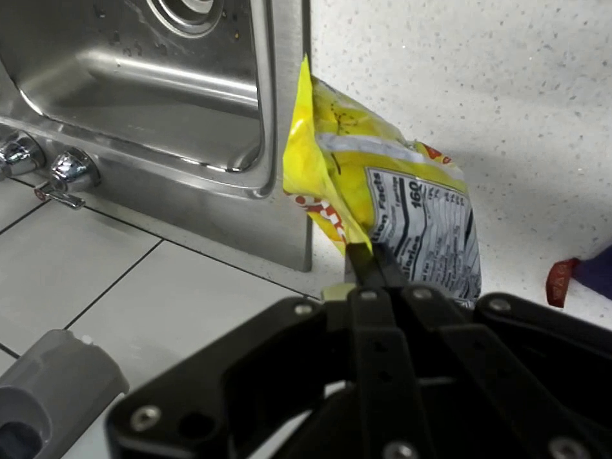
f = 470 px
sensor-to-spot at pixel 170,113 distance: 0.508 m
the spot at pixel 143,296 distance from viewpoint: 0.509 m
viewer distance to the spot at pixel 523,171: 0.310 m
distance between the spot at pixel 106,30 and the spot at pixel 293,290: 0.384 m
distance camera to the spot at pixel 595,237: 0.312 m
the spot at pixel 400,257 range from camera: 0.168 m
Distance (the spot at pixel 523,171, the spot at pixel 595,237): 0.062 m
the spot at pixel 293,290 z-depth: 0.501 m
